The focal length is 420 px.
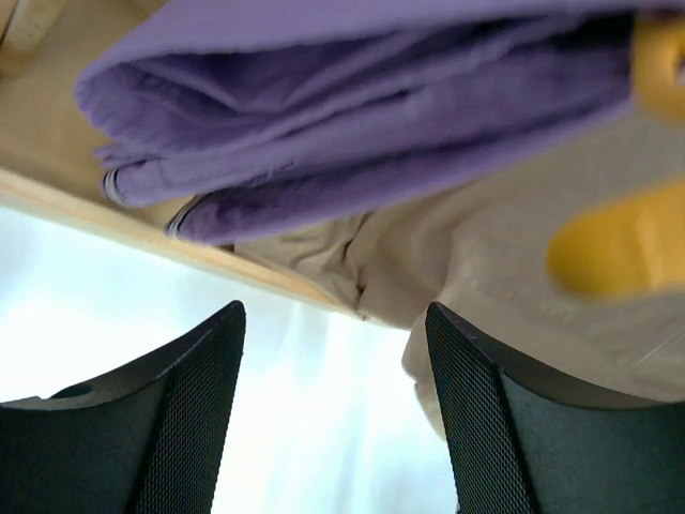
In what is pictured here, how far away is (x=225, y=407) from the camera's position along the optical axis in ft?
0.394

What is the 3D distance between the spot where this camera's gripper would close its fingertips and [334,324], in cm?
45.6

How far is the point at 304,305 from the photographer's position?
0.558 metres

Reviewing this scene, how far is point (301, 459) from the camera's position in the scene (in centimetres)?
54.4

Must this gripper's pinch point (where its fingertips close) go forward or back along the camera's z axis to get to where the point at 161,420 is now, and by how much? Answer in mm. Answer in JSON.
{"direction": "back", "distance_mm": 72}

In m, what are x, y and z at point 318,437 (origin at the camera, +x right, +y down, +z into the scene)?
(-0.034, 0.241, 0.568)

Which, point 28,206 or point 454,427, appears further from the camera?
point 28,206

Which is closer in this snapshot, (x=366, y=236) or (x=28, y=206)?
(x=28, y=206)

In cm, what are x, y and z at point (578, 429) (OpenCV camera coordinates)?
(3.1, 2.2, 5.4)

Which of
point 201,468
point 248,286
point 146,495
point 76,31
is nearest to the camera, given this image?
point 146,495

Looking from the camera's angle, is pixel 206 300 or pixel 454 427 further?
pixel 206 300

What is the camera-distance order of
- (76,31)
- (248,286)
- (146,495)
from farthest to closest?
(248,286)
(76,31)
(146,495)

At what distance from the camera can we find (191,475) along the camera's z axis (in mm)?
92

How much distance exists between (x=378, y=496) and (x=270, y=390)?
302 mm

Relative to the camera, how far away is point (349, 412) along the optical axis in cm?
61.7

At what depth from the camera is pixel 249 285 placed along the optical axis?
1.582ft

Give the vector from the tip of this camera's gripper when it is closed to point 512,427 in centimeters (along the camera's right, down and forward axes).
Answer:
(3.3, 1.2, -7.5)

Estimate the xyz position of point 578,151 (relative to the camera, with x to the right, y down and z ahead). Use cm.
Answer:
(23.8, -10.9, 42.2)

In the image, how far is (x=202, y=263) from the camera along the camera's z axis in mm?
421

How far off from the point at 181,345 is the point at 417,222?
0.425 m

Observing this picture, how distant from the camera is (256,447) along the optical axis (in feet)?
1.616

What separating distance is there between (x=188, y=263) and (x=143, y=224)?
7.8 cm

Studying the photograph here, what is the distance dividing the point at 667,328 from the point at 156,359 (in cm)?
36.6

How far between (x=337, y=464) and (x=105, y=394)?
0.592m

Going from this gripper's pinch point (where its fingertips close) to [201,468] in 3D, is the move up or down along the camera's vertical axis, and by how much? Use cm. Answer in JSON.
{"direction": "down", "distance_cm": 3.2}

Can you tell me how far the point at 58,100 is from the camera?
0.355m

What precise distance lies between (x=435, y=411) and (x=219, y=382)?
0.989 ft
